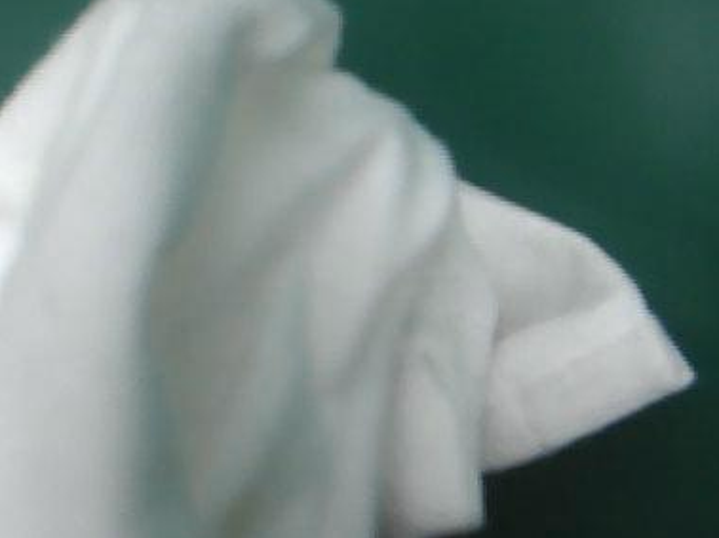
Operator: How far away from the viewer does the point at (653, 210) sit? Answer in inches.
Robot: 3.9 inches
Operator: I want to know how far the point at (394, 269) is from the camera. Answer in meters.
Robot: 0.103 meters
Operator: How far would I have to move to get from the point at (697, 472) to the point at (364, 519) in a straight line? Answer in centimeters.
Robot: 3.9 centimeters
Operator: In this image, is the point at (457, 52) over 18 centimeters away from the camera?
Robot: no
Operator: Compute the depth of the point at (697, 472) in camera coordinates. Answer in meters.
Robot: 0.107 meters
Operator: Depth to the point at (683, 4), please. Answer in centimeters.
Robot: 9.2 centimeters
